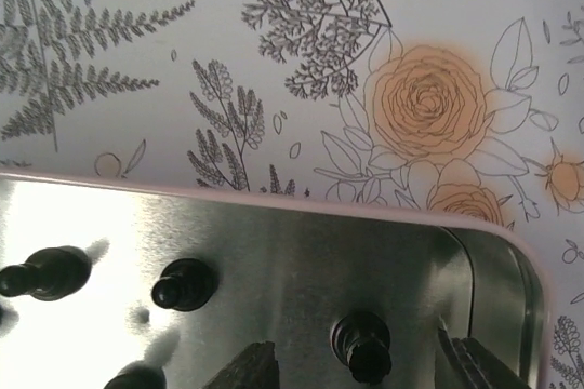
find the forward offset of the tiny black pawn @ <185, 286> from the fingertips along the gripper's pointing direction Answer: It's 1.2 inches.
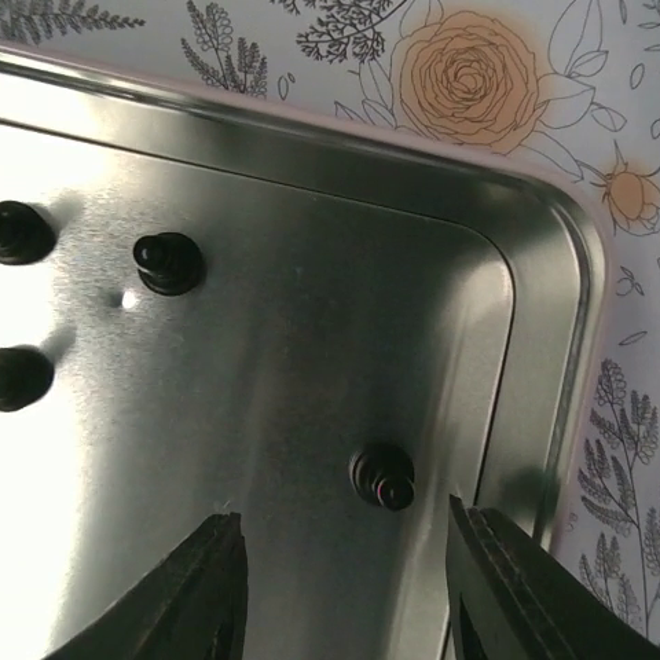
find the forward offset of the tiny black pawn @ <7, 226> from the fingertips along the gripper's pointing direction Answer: It's 2.3 inches.
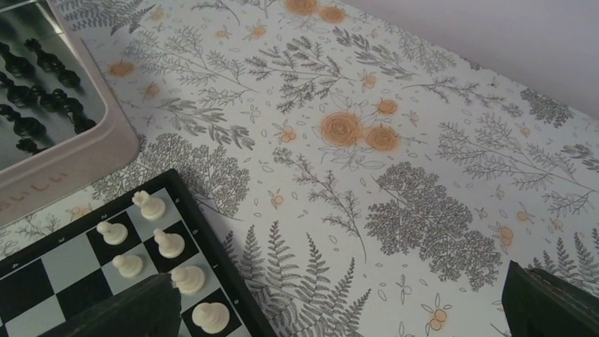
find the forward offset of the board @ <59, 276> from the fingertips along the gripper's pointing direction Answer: It's 4.6 inches.
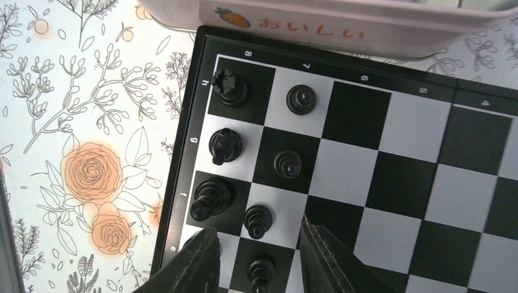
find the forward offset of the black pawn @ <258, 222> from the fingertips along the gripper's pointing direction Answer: It's 1.4 inches.
